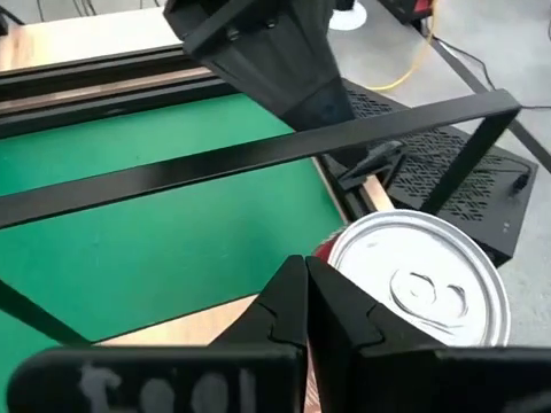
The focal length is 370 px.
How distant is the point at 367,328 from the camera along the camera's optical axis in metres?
0.064

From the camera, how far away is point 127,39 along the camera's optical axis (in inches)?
16.23

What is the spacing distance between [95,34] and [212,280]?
1.073ft

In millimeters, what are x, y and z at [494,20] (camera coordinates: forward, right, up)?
(2123, 1245, 1063)

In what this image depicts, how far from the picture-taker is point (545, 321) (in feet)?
3.720

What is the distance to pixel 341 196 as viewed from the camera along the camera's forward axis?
323 millimetres

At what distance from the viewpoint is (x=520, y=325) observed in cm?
112.2

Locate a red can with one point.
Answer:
[420,280]

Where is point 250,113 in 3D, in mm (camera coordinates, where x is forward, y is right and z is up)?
(376, -25, 95)

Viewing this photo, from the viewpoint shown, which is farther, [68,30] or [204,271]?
[68,30]

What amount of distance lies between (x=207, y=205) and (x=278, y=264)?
79 mm

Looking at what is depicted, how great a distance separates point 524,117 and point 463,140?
1215 mm

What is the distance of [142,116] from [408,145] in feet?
1.802

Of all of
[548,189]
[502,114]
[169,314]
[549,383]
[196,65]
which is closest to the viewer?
[549,383]

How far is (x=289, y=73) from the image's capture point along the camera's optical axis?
0.154 m

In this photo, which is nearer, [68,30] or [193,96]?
[193,96]

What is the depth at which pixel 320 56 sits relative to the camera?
0.498 feet

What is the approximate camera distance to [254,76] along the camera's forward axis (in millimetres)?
154
